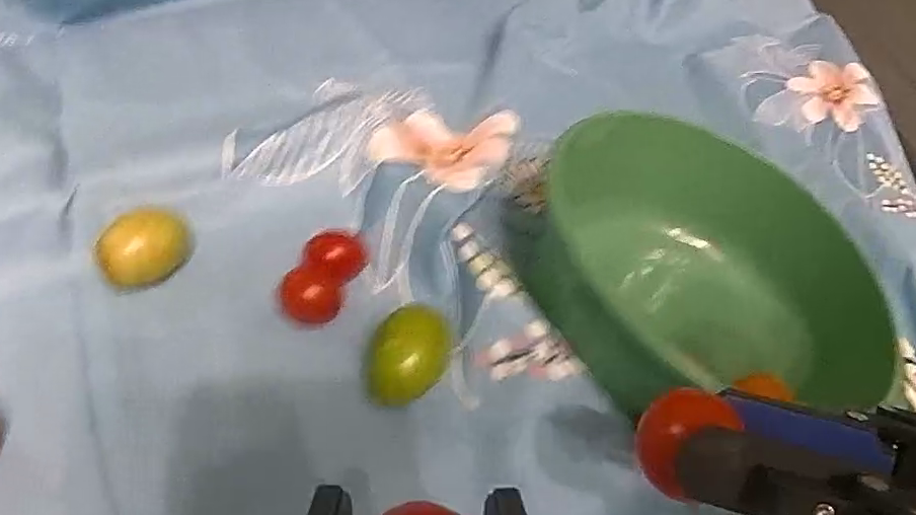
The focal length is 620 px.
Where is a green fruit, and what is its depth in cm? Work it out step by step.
Position in the image: (409, 353)
Edges: (384, 403), (431, 309)
Size in pixels = sqrt((431 - 384)^2 + (403 - 309)^2) = 105 px
Actual size ≈ 4.4 cm
Depth = focal length * actual size / size in pixels = 620 * 4.4 / 105 = 26.0 cm
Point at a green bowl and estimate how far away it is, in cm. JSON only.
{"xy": [679, 262], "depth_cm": 35.7}
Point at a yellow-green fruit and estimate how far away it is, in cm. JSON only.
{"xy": [145, 247], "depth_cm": 25.8}
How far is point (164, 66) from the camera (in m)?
0.384
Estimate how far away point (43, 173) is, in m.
0.265
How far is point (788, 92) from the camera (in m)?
0.597
